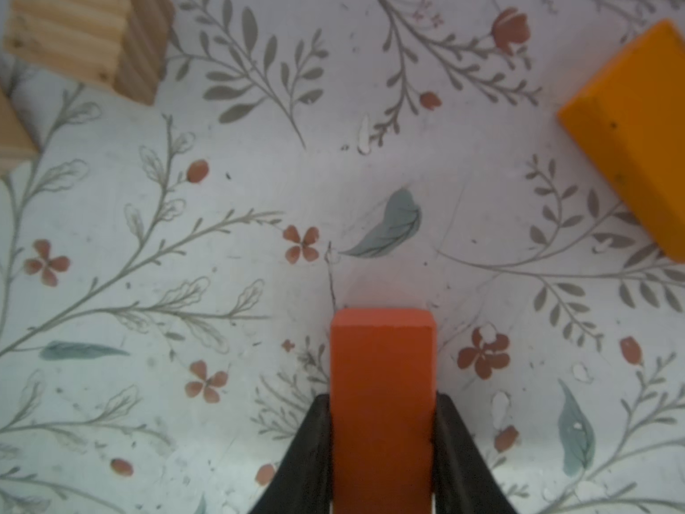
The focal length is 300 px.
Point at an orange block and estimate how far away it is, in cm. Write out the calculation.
Location: (382, 341)
Edges: (330, 412), (434, 412)
Span in pixels = 434 - 330 = 104 px
True span ≈ 2.9 cm
Depth = focal length × true span / span in pixels = 300 × 2.9 / 104 = 8.4 cm
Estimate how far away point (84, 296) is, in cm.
9.7
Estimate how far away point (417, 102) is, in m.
0.09
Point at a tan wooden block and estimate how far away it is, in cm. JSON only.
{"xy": [88, 30], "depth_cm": 7.7}
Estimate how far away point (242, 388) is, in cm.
10.0
